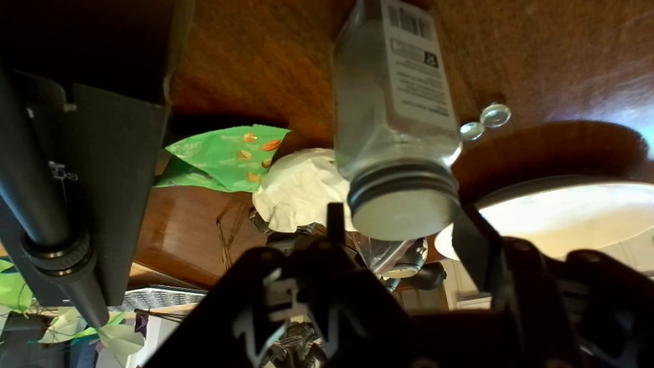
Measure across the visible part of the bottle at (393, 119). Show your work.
Physical span ≈ 5.2 cm
Opposite edges: (335, 121), (456, 118)
Apparent span = √((456 − 335)² + (121 − 118)²) = 121 px
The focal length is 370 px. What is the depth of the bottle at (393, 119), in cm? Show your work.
Distance from the camera = focal length × physical span / apparent span = 370 × 5.2 / 121 = 15.9 cm
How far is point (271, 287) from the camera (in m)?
0.108
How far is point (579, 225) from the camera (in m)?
0.417
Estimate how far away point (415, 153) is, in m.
0.140
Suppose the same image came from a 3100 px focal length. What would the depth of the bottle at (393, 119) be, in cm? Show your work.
Distance from the camera = focal length × physical span / apparent span = 3100 × 5.2 / 121 = 133.2 cm
